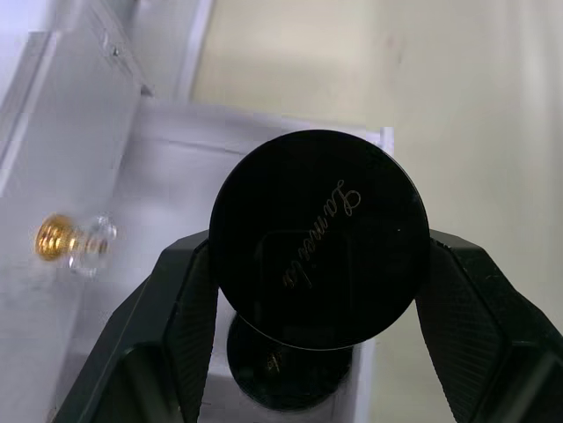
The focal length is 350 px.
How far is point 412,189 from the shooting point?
0.08 metres

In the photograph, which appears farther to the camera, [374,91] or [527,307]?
[374,91]

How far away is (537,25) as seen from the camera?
0.23 meters

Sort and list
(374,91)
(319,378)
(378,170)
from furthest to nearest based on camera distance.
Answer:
(374,91), (319,378), (378,170)

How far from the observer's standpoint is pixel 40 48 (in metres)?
0.09

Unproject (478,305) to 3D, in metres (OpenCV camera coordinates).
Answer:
(0.035, 0.017, 0.061)

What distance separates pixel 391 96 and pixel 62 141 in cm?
17.8

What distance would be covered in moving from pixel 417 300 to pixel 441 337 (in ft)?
0.05

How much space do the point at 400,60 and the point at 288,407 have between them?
20.4 centimetres

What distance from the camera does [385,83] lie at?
214 millimetres

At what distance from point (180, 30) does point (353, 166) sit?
0.16m

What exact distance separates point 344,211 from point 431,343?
3.8cm

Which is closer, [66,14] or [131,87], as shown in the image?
[66,14]

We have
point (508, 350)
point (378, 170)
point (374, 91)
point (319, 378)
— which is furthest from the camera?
point (374, 91)

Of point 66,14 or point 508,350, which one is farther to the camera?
point 66,14

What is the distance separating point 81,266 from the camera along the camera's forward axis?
106 millimetres

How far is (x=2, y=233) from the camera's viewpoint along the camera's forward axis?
83 mm

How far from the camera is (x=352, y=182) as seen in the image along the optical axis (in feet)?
0.26

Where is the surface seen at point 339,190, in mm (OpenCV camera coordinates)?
(13, -4, 79)

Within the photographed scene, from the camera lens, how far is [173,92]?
19.2cm

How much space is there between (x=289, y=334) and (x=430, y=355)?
34 mm

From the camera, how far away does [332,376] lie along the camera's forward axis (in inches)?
4.87

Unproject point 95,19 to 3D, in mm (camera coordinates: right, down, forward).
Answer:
(-57, -58, 105)
